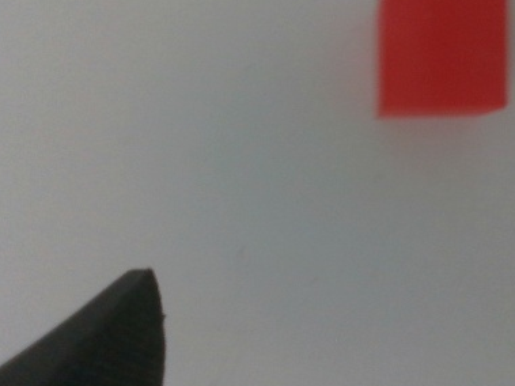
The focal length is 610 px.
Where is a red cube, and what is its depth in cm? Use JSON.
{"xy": [442, 22], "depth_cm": 23.0}
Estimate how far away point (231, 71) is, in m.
0.29
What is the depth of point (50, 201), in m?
0.29
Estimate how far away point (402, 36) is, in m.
0.23
